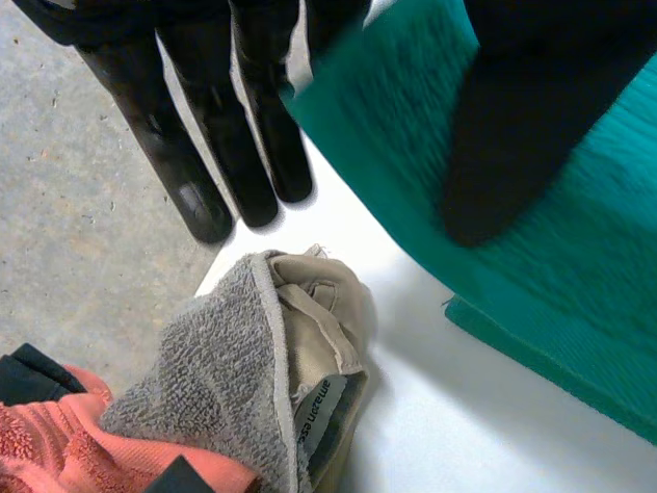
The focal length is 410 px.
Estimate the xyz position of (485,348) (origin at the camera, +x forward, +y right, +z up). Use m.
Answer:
(0.170, 0.066, -0.043)

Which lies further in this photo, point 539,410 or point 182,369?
point 182,369

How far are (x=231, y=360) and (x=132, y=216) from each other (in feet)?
1.43

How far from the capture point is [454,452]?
0.518 feet

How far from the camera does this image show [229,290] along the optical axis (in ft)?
0.60

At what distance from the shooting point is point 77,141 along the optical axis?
0.49 metres

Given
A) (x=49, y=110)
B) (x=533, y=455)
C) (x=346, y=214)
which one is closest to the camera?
(x=533, y=455)

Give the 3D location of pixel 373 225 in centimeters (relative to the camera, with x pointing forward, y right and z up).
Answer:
(28.5, 3.1, 1.5)

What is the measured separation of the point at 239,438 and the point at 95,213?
45.2 cm

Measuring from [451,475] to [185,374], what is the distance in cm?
11.7

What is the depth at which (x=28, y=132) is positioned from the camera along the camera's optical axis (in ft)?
1.55

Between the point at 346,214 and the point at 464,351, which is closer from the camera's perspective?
the point at 464,351

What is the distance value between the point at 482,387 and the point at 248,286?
106 millimetres

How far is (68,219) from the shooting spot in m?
0.51

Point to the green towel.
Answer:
[578, 280]

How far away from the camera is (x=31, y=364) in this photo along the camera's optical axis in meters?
0.27

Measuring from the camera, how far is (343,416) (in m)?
0.20

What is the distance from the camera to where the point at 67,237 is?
50.7 cm
